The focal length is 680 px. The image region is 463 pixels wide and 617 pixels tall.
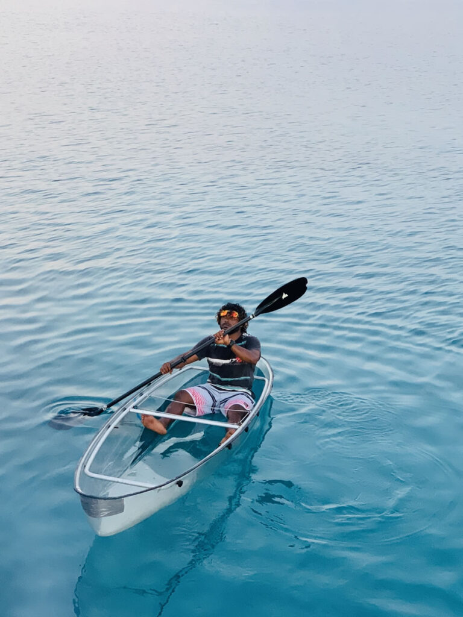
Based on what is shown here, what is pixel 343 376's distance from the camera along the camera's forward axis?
948cm

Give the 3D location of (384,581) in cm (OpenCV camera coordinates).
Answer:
(134, 240, 602)

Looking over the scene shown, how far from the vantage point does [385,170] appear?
803 inches

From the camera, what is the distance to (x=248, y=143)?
79.2 ft

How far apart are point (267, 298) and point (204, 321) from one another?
264 centimetres

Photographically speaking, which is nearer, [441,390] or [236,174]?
[441,390]

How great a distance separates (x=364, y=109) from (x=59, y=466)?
24.6m

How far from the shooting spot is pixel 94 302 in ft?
41.0

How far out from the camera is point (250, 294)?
1265 centimetres

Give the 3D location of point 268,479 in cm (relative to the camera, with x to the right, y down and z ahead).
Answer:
(40, 185, 740)

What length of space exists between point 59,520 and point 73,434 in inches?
62.1

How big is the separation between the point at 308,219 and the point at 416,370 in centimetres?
773

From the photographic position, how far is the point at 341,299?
1209cm

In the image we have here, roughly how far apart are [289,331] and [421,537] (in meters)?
4.96

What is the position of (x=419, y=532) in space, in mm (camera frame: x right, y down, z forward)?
(1795, 2141, 6543)

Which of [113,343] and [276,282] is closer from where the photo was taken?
[113,343]

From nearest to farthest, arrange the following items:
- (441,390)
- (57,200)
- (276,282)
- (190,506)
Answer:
(190,506), (441,390), (276,282), (57,200)

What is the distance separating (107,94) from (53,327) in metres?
24.5

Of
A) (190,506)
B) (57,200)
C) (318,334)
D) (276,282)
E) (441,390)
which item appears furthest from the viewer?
(57,200)

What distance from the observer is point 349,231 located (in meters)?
15.7

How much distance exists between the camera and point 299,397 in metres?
8.95

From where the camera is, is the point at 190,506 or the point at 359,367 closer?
the point at 190,506

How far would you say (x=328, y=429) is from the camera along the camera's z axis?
8219mm
